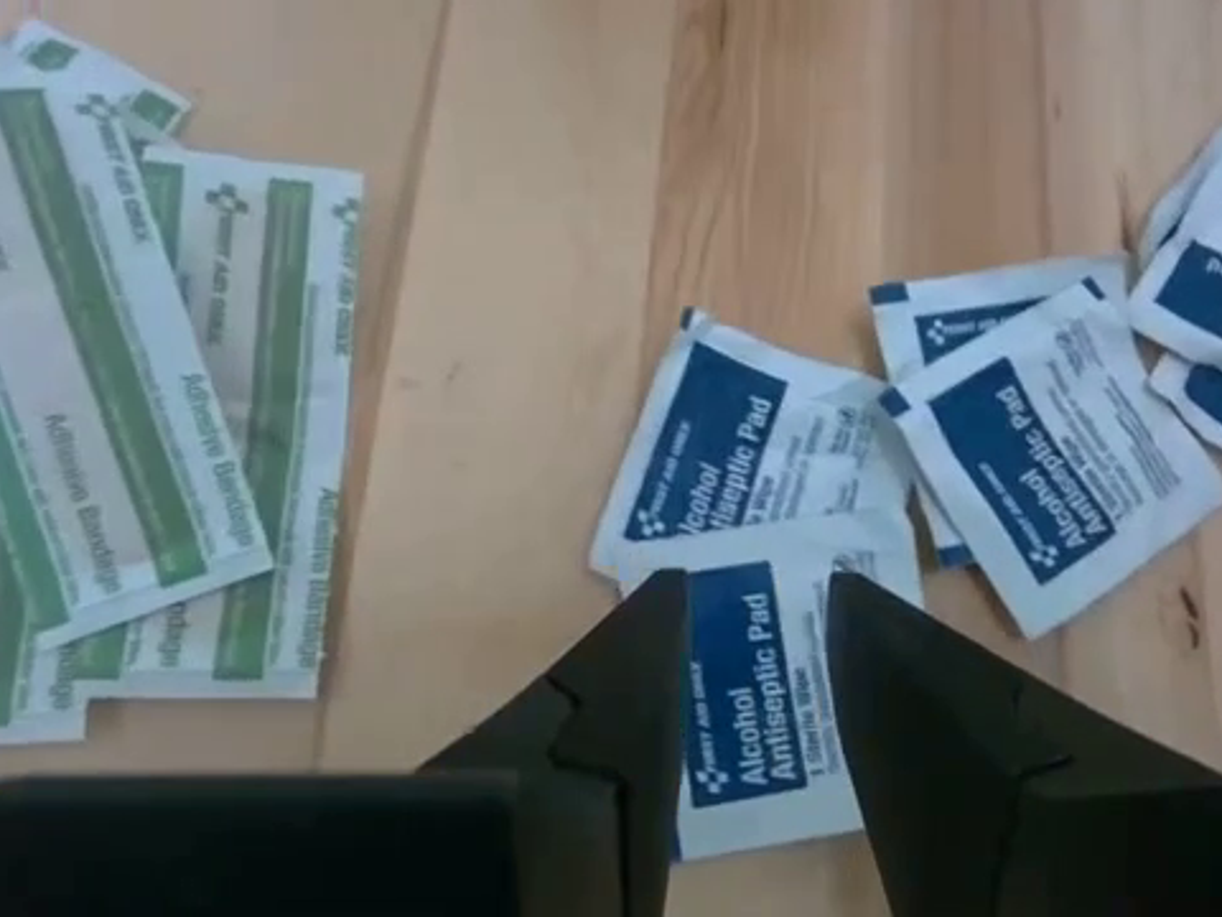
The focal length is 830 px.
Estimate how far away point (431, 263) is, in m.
0.149
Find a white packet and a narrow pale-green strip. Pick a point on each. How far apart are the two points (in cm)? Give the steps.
White packet: at (1073, 480), depth ≈ 14.9 cm
Narrow pale-green strip: at (21, 103), depth ≈ 13.4 cm
Difference across the image ≈ 19.0 cm
Depth difference = 14.9 − 13.4 = 1.5 cm
Total distance = √(difference across the image² + depth difference²) = √(19.0² + 1.5²) = 19.1 cm
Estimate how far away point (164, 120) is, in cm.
15.0
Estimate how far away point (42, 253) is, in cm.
13.0
